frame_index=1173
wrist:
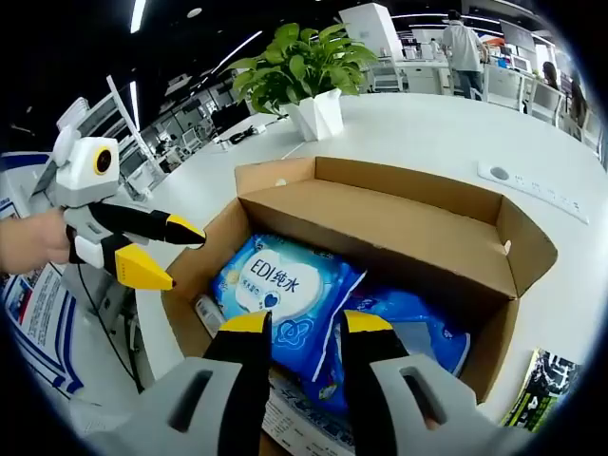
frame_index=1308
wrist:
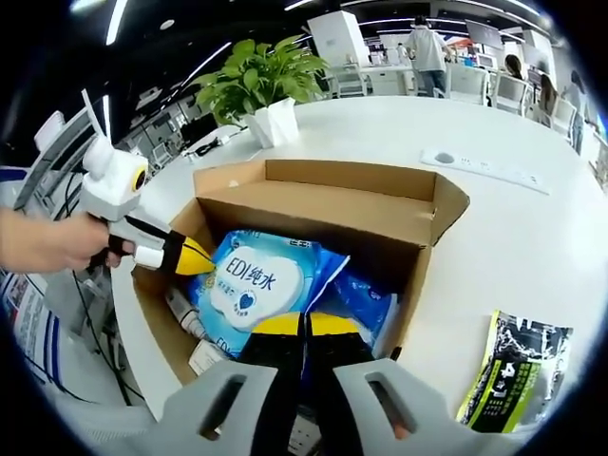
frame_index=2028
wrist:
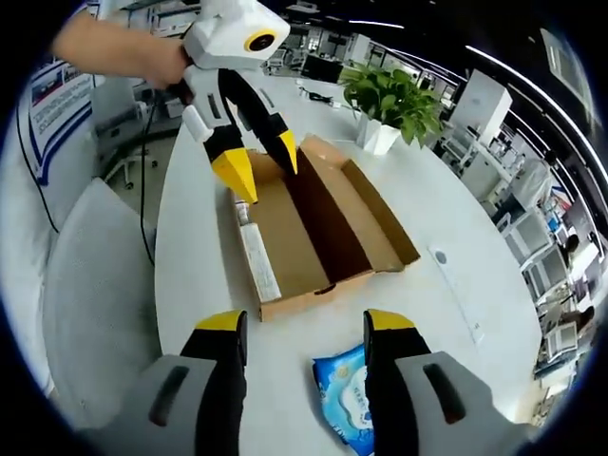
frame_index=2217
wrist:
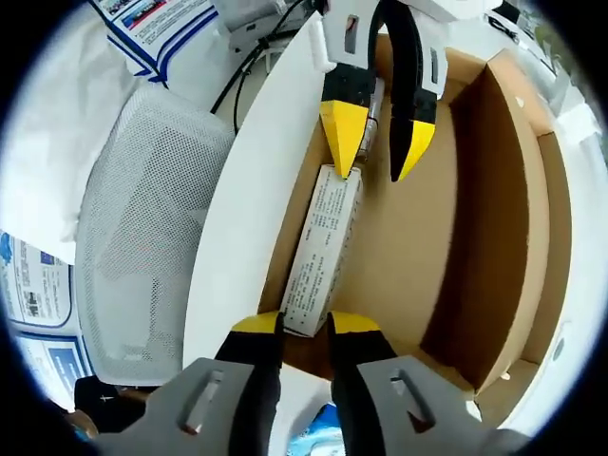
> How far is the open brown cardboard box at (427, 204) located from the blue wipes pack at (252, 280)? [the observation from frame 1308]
207 millimeters or so.
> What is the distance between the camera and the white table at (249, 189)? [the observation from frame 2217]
About 230 millimeters from the camera.
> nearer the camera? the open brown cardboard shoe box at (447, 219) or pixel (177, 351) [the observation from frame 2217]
Should be the open brown cardboard shoe box at (447, 219).
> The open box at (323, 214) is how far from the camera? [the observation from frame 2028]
I'd say 349 millimeters.
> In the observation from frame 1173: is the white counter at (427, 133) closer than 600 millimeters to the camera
Yes
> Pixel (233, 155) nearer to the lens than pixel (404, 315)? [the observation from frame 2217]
No
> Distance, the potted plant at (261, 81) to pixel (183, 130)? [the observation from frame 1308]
My estimate is 2564 millimeters.
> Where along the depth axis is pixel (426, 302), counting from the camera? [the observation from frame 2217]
Roughly 150 millimeters from the viewpoint.
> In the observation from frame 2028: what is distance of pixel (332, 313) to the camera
Somewhere near 293 millimeters.
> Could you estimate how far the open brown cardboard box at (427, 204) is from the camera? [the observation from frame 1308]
Estimated at 203 millimeters.
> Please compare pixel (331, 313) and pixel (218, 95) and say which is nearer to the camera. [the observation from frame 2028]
The closer one is pixel (218, 95).
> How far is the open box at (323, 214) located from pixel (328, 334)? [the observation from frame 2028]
My estimate is 201 millimeters.
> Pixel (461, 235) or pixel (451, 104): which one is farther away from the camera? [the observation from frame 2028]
Pixel (451, 104).
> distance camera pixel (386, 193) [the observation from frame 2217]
Around 182 millimeters.
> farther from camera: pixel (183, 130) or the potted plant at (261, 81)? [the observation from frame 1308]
Pixel (183, 130) is further.
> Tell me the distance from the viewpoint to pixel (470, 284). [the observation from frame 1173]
85 millimeters or so.
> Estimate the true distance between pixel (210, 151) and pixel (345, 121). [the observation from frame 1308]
Approximately 658 millimeters.
